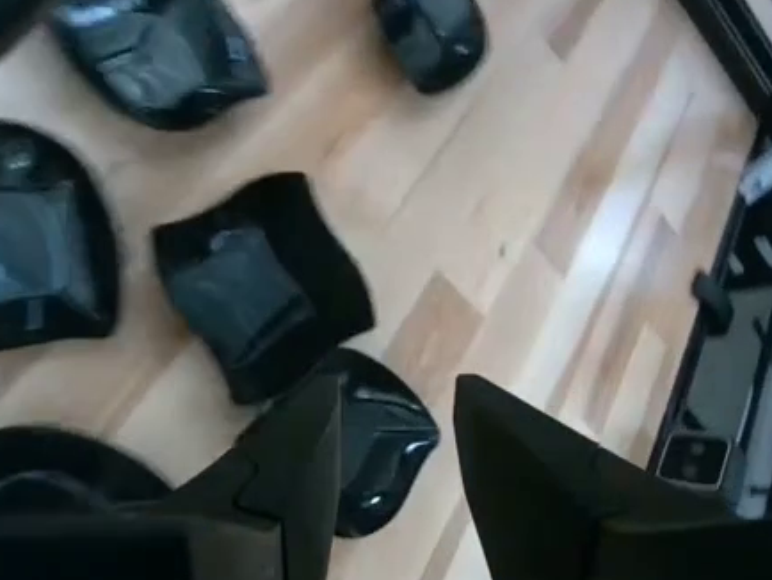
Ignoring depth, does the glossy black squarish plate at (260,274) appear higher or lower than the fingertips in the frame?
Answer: higher
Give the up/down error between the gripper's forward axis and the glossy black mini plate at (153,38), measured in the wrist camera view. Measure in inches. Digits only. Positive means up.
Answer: +3
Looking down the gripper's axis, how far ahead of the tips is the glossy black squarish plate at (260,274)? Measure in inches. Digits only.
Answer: 7
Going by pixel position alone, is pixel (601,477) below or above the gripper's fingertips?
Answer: below
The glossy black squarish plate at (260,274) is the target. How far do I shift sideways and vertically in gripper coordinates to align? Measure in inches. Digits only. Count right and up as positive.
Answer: -2, -1
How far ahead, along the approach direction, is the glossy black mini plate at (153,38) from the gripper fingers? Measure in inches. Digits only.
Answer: 8
